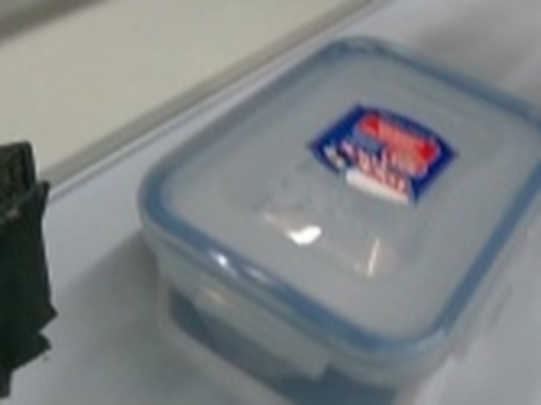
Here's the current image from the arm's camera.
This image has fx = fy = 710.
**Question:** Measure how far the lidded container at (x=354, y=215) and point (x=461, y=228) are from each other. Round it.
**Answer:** 3 centimetres

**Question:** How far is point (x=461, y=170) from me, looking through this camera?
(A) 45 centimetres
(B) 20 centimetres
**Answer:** B

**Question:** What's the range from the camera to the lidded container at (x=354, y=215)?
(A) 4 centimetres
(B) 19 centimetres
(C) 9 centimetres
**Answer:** B

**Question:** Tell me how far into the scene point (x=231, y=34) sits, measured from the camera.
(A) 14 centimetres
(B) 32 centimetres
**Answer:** B

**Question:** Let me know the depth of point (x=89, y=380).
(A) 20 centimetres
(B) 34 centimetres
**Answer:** A

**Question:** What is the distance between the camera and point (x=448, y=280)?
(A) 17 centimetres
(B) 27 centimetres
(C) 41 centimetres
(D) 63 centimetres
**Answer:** A

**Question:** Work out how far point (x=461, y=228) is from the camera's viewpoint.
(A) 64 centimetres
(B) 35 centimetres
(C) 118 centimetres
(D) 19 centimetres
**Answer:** D

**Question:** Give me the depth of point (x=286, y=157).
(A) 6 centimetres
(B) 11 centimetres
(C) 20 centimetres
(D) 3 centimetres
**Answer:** C

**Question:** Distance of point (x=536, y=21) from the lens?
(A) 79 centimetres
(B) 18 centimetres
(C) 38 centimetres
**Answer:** C

